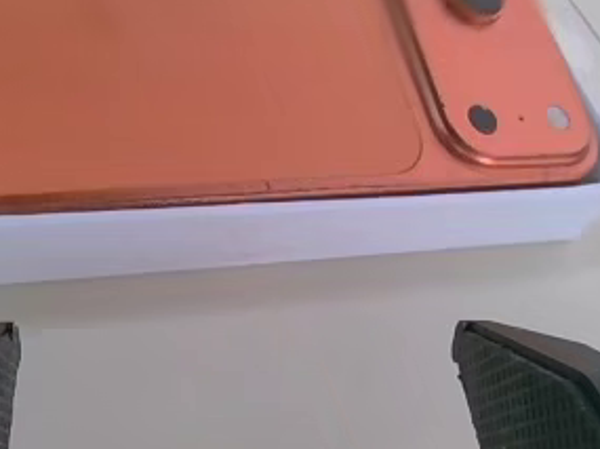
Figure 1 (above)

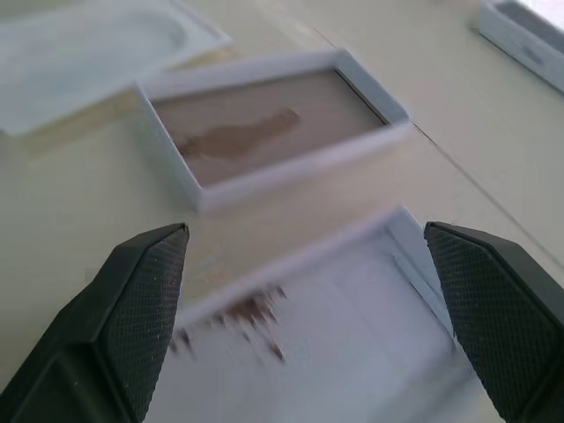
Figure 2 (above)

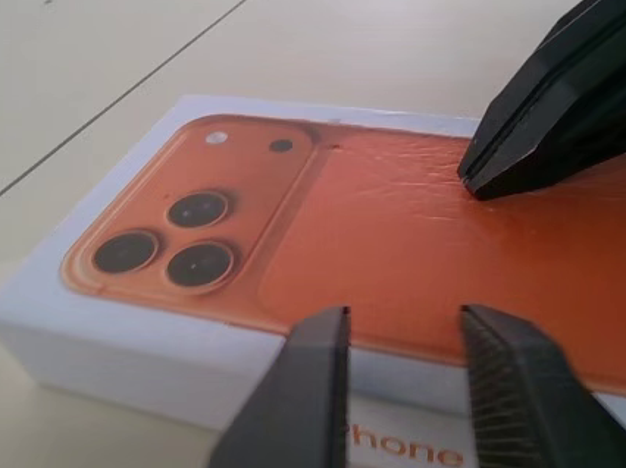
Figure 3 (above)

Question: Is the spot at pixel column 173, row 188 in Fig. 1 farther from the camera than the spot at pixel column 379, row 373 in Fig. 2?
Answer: No

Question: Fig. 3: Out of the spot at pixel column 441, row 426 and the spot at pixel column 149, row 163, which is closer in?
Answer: The spot at pixel column 441, row 426

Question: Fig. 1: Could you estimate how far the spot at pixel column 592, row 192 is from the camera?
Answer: ~21.5cm

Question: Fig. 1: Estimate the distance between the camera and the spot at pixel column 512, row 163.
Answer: ~20.4cm

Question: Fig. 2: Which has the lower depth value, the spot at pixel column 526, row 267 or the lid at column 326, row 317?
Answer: The spot at pixel column 526, row 267

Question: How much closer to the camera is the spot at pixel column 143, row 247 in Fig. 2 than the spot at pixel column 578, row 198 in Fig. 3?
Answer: 5.7cm

